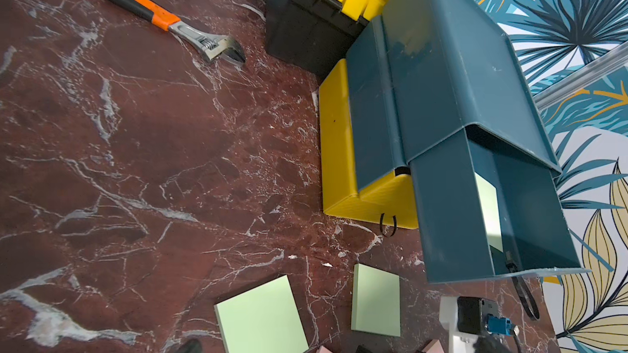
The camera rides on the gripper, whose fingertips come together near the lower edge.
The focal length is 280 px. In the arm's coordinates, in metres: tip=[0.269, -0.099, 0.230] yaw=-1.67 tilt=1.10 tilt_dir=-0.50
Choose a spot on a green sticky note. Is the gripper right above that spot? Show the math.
Green sticky note: at (262, 332)
Where the gripper would land: (192, 349)
Error right in the image ~ 0.061 m
Error up in the image ~ 0.014 m
Image right, in the arm's axes = (cos(yaw), sin(yaw)) = (cos(-1.67), sin(-1.67)) = (-0.099, -0.995)
Image up, in the arm's axes = (-sin(yaw), cos(yaw)) = (0.995, -0.099)
Move = error right * image right + error up * image up = 0.061 * (-0.099, -0.995) + 0.014 * (0.995, -0.099) = (0.008, -0.062) m
Goal = tip + move = (0.269, -0.099) + (0.008, -0.062) = (0.277, -0.161) m
Distance to move = sqrt(0.008**2 + (-0.062)**2) = 0.063 m
Lined up (within 0.02 m)? 0.063 >= 0.02, so no
